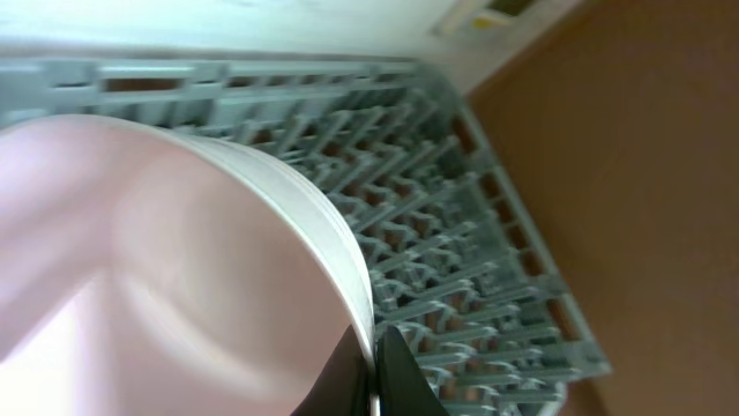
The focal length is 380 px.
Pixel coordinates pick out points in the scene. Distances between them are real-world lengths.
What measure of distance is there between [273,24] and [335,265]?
0.367 m

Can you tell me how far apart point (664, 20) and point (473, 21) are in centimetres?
23.6

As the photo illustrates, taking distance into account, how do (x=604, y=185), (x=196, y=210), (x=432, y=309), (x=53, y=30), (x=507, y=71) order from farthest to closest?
(x=507, y=71) → (x=604, y=185) → (x=432, y=309) → (x=53, y=30) → (x=196, y=210)

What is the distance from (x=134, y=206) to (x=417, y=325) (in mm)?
356

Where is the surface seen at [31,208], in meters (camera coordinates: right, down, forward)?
(-0.094, 0.000, 0.104)

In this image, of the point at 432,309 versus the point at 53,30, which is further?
the point at 432,309

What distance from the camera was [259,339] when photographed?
0.136 m

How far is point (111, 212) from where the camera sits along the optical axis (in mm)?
121

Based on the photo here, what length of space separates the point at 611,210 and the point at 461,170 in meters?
0.225

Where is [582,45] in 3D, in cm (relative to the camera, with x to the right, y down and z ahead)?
(31.3, -23.3, 53.6)

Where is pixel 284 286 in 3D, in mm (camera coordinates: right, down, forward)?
(-28, 27, 129)

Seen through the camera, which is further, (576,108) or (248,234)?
(576,108)

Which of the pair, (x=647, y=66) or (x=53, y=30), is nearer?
(x=53, y=30)

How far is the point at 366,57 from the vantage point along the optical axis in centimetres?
47.1

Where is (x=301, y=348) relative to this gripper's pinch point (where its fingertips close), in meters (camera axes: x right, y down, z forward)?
(-0.022, 0.015, 0.036)

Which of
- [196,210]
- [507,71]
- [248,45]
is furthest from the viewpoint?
[507,71]

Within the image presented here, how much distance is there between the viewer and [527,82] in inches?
23.74

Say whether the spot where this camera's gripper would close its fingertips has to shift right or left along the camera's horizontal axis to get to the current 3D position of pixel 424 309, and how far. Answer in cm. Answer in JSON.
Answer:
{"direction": "right", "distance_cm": 6.8}

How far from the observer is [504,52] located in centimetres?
59.7

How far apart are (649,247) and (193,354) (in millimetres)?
585

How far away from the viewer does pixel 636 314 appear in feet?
1.738

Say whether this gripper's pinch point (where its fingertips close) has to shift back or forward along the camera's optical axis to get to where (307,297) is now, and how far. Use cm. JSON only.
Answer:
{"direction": "forward", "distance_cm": 3.1}

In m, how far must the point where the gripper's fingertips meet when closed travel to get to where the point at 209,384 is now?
0.074

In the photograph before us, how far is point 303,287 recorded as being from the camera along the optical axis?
0.412ft

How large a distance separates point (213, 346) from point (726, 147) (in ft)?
1.898

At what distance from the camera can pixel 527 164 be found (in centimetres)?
61.8

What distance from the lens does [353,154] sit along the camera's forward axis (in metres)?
0.460
